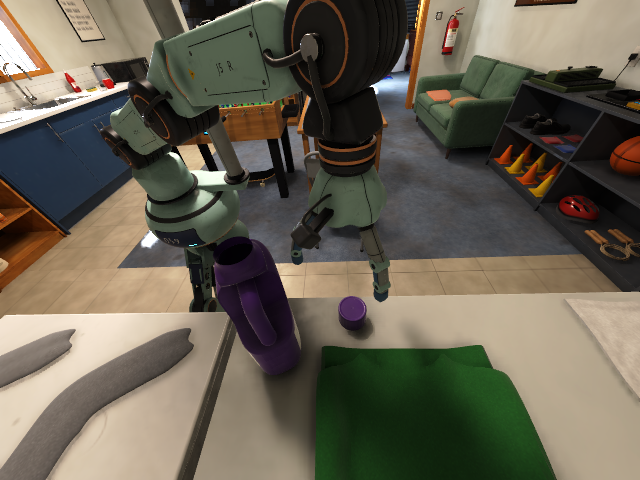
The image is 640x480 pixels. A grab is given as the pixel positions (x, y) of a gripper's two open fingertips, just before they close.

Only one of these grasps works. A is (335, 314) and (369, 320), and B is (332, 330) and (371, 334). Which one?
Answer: A

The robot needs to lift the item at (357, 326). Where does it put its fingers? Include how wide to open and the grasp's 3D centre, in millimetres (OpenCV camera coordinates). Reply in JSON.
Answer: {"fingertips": [[334, 314], [370, 317]], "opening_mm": 75, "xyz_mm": [67, 159, 479]}

